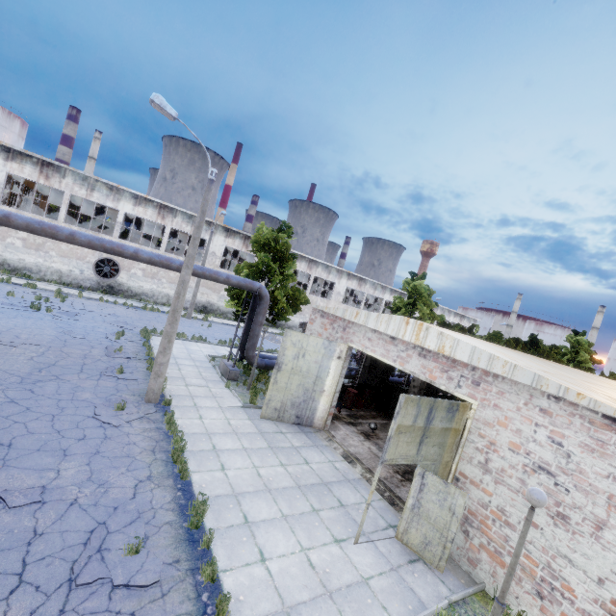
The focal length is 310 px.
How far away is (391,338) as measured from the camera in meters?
11.3

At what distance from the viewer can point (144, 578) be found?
533 centimetres

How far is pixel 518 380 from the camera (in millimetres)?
7520

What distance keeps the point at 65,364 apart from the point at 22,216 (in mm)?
5846

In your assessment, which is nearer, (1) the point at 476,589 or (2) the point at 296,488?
(1) the point at 476,589

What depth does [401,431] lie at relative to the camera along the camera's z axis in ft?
24.5

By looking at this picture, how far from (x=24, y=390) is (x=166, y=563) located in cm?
804

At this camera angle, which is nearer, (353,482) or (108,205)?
(353,482)

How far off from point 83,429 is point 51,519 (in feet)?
10.9

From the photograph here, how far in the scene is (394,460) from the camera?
7.54m

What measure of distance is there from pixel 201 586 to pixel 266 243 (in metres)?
15.6

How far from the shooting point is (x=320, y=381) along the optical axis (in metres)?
13.0

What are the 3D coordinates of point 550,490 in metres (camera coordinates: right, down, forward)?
(5.34, 4.02, 6.79)

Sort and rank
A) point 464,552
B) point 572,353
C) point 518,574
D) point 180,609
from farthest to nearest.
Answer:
point 572,353, point 464,552, point 518,574, point 180,609

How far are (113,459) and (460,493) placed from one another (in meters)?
8.75

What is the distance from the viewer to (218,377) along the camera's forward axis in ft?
53.2

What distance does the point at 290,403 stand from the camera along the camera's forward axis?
506 inches

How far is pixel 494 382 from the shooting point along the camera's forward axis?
8180 mm

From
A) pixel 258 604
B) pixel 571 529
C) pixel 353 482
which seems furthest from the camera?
pixel 353 482

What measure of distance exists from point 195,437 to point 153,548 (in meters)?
4.23

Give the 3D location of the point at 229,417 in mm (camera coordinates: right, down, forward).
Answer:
(-3116, 4339, 12234)

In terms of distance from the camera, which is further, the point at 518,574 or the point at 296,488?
the point at 296,488

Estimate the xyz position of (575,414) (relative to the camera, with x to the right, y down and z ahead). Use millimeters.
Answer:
(5830, 2321, 6723)
